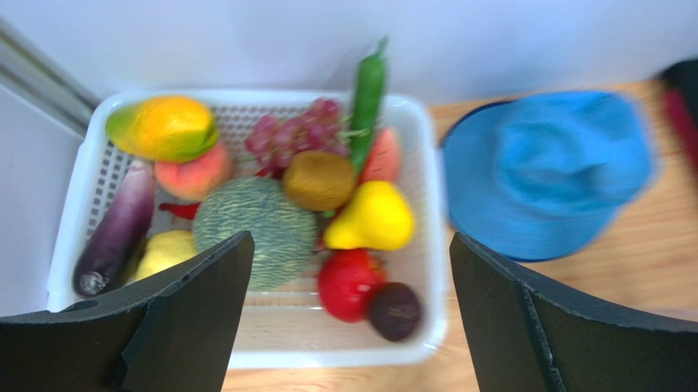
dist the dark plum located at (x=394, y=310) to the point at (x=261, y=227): 5 inches
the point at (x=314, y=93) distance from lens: 15 inches
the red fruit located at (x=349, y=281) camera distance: 14 inches
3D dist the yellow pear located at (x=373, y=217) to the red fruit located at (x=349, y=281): 3 inches
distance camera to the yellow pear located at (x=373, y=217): 13 inches
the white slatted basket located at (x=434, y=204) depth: 14 inches
